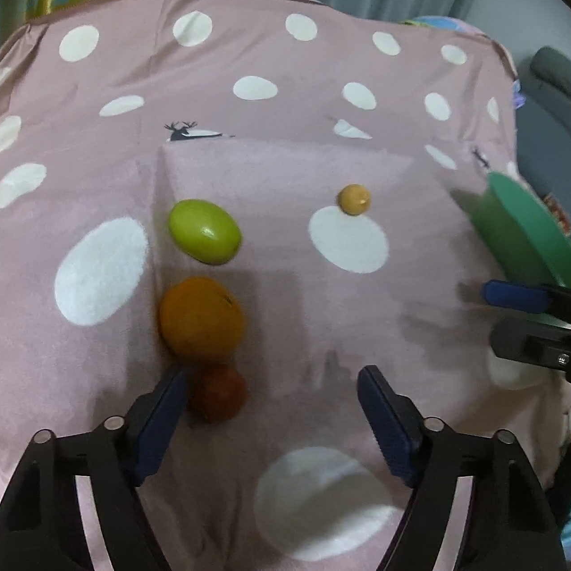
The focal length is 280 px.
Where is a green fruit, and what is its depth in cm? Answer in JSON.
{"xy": [203, 228], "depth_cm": 15.5}
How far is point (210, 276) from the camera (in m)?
0.171
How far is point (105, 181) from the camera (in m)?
0.182
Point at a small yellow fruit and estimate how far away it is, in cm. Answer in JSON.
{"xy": [354, 199], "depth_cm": 21.5}
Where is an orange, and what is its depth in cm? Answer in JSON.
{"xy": [200, 320], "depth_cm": 11.7}
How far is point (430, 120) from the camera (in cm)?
41.8
